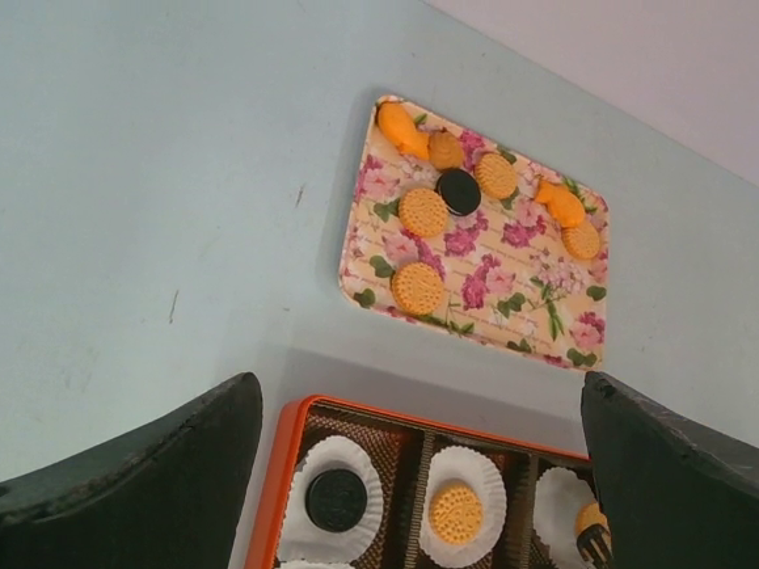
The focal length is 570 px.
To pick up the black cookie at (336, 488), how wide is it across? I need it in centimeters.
I'd put it at 4.6 cm.
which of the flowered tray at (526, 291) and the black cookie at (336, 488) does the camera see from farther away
Probably the flowered tray.
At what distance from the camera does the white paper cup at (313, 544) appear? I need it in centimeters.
The depth is 41.2 cm.
